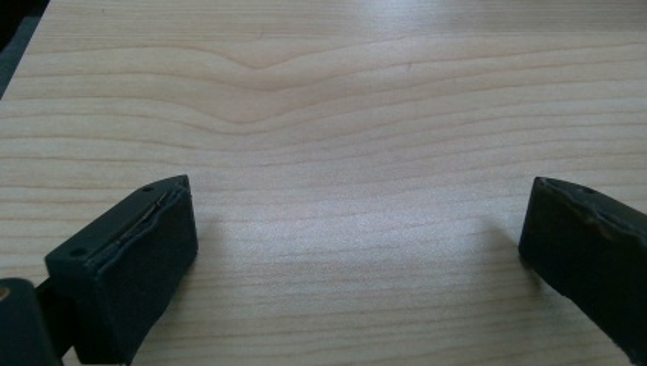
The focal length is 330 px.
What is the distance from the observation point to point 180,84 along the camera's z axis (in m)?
0.161

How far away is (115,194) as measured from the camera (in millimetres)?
136

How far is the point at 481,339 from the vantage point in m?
0.112

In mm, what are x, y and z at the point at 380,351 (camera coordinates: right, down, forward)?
(19, 57, 111)

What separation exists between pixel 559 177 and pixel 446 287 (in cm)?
7.0

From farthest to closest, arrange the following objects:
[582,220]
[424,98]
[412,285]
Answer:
[424,98]
[412,285]
[582,220]

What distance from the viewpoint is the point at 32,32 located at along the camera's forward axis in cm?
18.2

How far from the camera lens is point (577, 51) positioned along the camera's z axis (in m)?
0.169

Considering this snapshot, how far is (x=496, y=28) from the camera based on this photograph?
0.176 metres

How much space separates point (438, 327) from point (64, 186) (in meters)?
0.158

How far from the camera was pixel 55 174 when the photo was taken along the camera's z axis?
0.461 ft

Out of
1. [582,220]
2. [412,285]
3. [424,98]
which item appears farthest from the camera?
[424,98]

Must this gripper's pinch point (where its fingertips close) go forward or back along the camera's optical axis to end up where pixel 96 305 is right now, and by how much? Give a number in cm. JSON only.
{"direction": "back", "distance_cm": 5.3}

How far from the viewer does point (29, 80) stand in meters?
0.163

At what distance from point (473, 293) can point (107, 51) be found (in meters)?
0.206

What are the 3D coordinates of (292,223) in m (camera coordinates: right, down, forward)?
(-0.012, 0.016, 0.130)

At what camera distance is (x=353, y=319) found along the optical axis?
11.6 cm

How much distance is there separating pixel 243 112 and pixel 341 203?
2.50 inches

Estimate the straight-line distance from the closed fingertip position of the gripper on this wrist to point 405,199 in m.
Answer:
0.031

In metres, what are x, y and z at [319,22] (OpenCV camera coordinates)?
(-0.002, -0.087, 0.178)

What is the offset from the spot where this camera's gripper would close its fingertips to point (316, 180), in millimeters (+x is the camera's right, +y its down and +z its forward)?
(-13, -9, 25)

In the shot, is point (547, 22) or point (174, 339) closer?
point (174, 339)

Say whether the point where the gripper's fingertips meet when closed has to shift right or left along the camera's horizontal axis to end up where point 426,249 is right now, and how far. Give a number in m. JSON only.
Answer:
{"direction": "right", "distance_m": 0.029}

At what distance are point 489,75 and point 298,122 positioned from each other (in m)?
0.097

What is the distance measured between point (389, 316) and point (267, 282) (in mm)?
45

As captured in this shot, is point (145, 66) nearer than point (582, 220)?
No

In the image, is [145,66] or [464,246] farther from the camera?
[145,66]
